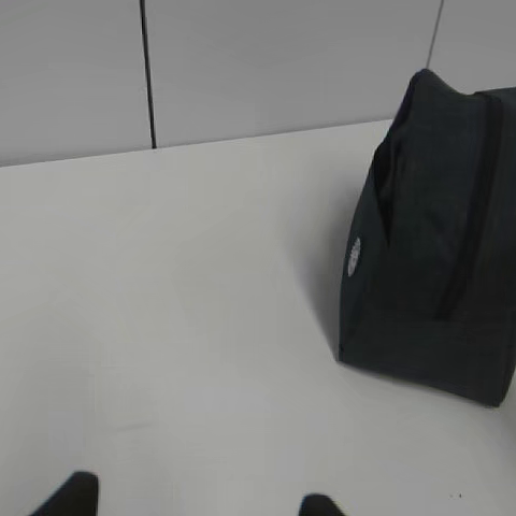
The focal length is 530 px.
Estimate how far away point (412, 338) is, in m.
0.37
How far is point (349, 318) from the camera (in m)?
0.39
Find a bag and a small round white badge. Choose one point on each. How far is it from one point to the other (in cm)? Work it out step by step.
Bag: pixel (435, 284), depth: about 34.0 cm
Small round white badge: pixel (354, 257), depth: about 41.8 cm
Difference in the image plane: about 3.1 cm
Depth difference = 41.8 - 34.0 = 7.8 cm
Straight-line distance = sqrt(difference in the image plane^2 + depth difference^2) = sqrt(3.1^2 + 7.8^2) = 8.4 cm
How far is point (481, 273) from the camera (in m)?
0.33
